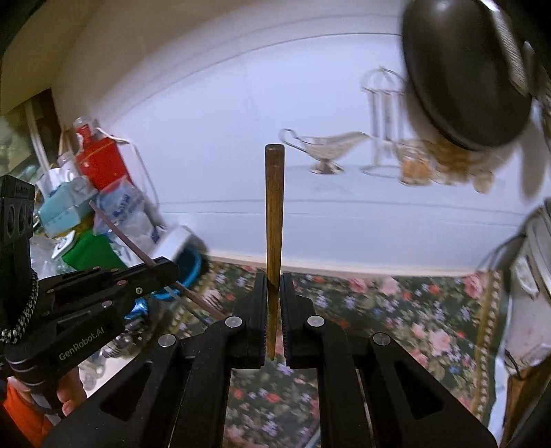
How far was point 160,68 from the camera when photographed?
0.276 m

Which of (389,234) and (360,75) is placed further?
(389,234)

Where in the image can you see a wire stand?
(382, 124)

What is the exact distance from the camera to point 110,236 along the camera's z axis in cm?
37.1

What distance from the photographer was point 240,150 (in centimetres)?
35.0

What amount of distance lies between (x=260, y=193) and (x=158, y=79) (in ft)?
1.026

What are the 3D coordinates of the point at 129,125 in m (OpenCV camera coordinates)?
(-0.337, -0.247, 0.386)

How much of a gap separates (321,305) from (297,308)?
1.190 feet

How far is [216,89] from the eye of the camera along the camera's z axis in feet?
0.939

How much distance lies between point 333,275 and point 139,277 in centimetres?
39.5

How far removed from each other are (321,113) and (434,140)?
0.572ft

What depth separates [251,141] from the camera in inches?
13.04

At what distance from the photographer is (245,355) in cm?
6.5

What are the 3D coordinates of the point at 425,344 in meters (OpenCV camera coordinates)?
(0.294, 0.218, 0.272)

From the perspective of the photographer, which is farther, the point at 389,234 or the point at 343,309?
the point at 343,309

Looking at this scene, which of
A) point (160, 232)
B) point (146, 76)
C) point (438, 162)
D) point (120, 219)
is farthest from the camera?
point (160, 232)

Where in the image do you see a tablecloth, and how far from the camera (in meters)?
(396, 310), 0.351 meters

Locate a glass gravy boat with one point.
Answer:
(327, 146)

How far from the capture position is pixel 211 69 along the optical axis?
263 millimetres

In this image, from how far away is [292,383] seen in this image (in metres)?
0.294
